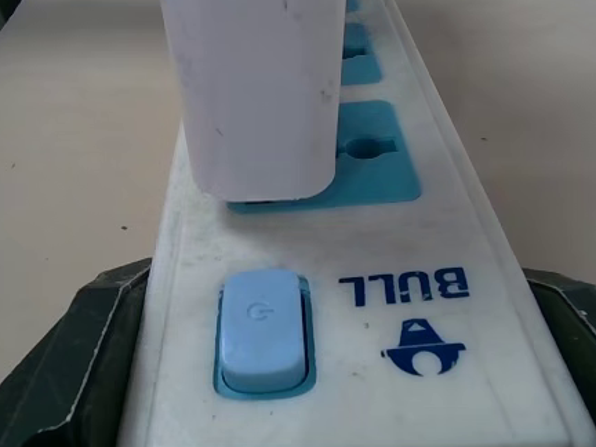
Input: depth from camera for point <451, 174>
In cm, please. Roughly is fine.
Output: 9 centimetres
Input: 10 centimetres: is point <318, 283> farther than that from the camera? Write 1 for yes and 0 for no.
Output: 0
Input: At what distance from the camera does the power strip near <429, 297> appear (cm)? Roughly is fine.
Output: 7 centimetres
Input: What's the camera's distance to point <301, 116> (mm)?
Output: 73 millimetres
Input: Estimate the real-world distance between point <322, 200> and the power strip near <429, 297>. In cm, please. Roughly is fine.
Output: 2 centimetres
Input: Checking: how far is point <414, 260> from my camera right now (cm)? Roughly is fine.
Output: 8 centimetres
